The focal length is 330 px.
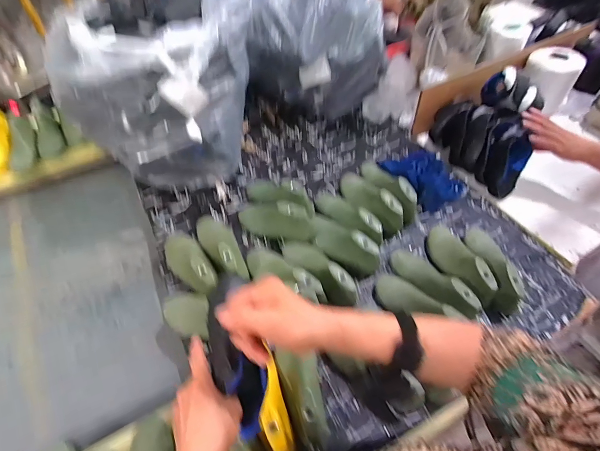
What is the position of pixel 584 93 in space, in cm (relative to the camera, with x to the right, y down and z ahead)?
(88.4, -40.9, 98.5)

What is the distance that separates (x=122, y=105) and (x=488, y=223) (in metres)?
0.87

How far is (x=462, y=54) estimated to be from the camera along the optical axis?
2.951 feet

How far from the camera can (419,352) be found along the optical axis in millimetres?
339

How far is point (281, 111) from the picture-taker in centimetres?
106.2

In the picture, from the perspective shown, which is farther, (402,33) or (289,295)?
(402,33)

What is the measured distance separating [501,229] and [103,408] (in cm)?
94.5

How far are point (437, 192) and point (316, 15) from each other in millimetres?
549

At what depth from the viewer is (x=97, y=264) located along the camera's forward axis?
0.80 m

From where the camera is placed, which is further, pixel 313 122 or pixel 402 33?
pixel 402 33

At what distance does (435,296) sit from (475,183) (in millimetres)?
416

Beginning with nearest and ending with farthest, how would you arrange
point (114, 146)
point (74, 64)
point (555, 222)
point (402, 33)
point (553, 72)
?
point (74, 64)
point (114, 146)
point (555, 222)
point (553, 72)
point (402, 33)

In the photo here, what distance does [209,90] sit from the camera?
71.1 centimetres

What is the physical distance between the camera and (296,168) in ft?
3.00

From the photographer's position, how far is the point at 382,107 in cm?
102.1

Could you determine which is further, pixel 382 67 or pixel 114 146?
pixel 382 67

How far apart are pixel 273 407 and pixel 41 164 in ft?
3.07

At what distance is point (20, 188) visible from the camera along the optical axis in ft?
3.06

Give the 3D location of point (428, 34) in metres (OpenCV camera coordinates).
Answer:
(0.352, -0.518, 0.883)

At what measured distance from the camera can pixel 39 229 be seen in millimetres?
872

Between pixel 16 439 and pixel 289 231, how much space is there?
0.63 metres

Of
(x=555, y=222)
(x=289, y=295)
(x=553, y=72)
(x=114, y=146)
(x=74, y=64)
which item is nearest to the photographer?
(x=289, y=295)

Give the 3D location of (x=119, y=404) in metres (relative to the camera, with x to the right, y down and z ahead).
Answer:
(-0.346, 0.345, 0.640)
